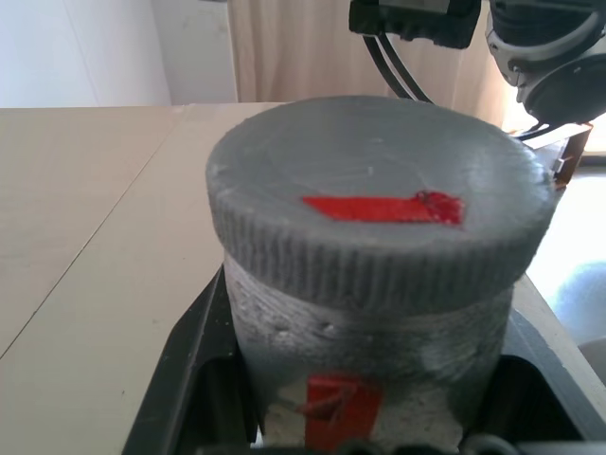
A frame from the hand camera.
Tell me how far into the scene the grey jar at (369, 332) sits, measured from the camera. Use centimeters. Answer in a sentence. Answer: The grey jar at (369, 332) is at a depth of 5.5 cm.
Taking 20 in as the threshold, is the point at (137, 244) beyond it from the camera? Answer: no
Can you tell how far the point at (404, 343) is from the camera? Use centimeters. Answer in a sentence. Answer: From the lens, the point at (404, 343) is about 5.6 cm away.
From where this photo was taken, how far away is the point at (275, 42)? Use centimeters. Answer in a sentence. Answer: Along the camera's viewing axis, the point at (275, 42) is 111.6 cm out.
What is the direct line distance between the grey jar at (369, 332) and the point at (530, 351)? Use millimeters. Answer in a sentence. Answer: The direct distance between the grey jar at (369, 332) and the point at (530, 351) works out to 31 mm.
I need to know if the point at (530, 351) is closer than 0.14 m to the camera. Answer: yes
